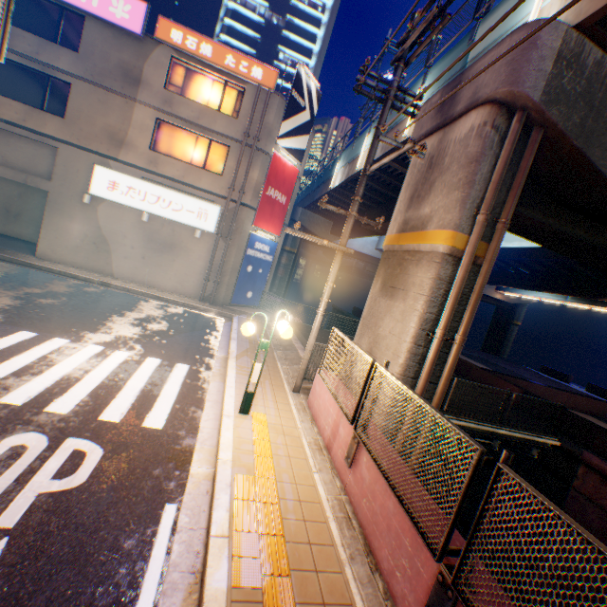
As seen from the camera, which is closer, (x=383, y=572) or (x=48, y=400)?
(x=383, y=572)

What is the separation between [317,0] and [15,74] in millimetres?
42442

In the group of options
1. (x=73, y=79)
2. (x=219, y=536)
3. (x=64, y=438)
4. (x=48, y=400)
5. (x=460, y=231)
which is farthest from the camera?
(x=73, y=79)

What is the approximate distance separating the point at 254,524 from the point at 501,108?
882 centimetres

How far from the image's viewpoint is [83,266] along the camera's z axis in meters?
15.6

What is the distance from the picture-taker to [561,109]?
6.10 metres

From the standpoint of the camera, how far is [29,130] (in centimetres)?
1420

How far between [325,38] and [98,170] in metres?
42.1

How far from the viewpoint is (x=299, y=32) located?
134 ft

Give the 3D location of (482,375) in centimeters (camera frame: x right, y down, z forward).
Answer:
(928, 372, 1576)

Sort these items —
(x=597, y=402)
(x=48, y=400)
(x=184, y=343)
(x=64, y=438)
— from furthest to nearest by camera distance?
(x=597, y=402)
(x=184, y=343)
(x=48, y=400)
(x=64, y=438)

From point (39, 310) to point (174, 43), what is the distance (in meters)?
14.0

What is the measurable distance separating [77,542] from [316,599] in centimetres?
265

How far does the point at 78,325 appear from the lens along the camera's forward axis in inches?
352

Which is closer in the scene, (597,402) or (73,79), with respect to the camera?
(73,79)

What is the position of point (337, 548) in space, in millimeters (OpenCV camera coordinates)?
(437, 3185, 3943)

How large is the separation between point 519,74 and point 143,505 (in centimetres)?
974

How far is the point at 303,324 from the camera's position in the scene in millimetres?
18281

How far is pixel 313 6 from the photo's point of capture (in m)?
40.6

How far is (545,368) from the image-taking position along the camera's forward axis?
3403 centimetres

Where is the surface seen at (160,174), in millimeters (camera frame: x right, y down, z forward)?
(-7334, -6603, 15594)

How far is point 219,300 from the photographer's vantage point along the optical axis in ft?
56.5

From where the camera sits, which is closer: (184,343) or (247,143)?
(184,343)
